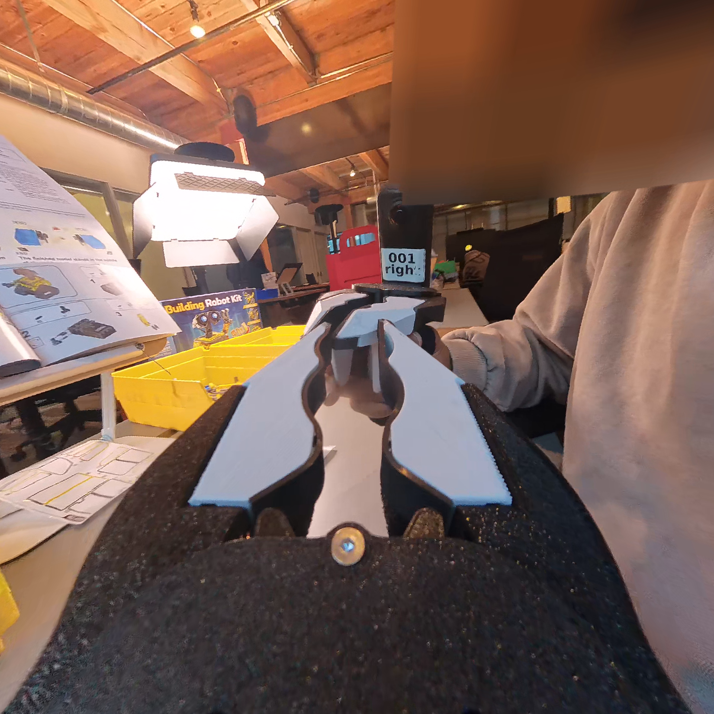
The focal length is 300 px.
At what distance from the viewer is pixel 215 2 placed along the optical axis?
2.637 meters

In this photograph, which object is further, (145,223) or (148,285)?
(148,285)

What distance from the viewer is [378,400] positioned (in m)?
0.244

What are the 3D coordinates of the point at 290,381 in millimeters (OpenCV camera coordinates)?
(-21, 8, 96)

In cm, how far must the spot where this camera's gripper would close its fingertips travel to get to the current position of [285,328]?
76.2

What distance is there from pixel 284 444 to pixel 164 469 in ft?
0.089

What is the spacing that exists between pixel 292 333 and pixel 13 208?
0.561 m

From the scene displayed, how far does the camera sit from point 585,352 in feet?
0.868

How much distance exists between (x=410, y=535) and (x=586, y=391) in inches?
10.65

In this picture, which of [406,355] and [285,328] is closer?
[406,355]

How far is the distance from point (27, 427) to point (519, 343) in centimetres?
225.4

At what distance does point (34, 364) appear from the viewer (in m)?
0.328

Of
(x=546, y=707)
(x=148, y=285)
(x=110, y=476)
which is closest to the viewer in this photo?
(x=546, y=707)

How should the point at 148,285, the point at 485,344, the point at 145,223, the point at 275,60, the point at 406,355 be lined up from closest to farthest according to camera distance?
the point at 406,355 < the point at 485,344 < the point at 145,223 < the point at 275,60 < the point at 148,285

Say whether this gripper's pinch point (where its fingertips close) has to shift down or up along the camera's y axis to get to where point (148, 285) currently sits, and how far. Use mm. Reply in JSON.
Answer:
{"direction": "up", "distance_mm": 956}

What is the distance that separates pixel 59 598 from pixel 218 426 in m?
0.319

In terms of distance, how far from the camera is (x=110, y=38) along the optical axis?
8.287 ft

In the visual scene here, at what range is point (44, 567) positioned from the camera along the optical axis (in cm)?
27.7

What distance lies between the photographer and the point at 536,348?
1.235 feet

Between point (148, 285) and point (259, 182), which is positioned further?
point (148, 285)

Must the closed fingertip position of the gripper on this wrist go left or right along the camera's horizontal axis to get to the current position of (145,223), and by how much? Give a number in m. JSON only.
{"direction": "left", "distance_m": 0.439}

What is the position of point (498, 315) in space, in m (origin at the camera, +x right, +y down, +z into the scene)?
(0.611, -0.180, 1.291)

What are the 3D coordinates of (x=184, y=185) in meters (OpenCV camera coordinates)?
(-0.293, -0.291, 0.509)

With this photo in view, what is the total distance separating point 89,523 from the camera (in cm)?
32.7

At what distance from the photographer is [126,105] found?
356.8 cm

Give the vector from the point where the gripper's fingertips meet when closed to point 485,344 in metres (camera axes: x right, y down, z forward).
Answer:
(0.156, 0.000, 0.211)

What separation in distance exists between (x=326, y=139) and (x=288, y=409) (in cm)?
473.6
